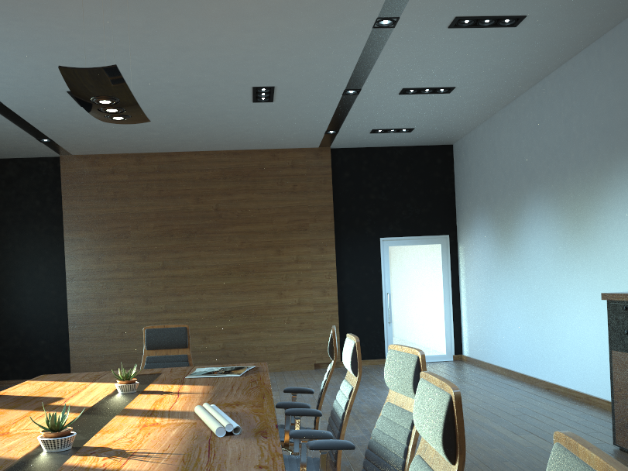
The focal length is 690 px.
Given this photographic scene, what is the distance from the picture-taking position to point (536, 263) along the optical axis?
8578 millimetres

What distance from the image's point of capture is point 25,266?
11.2 m

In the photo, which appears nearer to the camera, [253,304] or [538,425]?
[538,425]

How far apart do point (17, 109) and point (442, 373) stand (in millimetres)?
6819

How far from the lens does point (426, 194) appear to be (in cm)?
1186

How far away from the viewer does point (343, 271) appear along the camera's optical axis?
38.2 ft

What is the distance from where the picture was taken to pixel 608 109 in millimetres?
6821

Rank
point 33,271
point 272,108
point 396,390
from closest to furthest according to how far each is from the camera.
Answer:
point 396,390, point 272,108, point 33,271

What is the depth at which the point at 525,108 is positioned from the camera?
8842mm

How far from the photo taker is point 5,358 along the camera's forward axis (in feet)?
36.2

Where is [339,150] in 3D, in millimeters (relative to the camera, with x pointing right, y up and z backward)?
(433, 1427, -11781)

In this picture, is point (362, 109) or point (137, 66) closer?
point (137, 66)

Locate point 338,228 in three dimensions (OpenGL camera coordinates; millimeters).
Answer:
(407, 120, -11680)

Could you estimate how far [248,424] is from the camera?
298 cm

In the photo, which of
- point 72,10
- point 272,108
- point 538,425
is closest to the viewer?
point 72,10

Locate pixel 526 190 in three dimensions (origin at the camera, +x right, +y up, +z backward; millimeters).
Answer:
(2714, 564, -8857)

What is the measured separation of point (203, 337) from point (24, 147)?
13.2 feet

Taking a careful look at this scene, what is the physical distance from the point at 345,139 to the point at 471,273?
297cm

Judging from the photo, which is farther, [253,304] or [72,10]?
[253,304]

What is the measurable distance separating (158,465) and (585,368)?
241 inches

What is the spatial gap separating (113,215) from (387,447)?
9.25 meters

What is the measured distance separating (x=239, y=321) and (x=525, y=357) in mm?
4666

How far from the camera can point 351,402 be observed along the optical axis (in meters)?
3.46
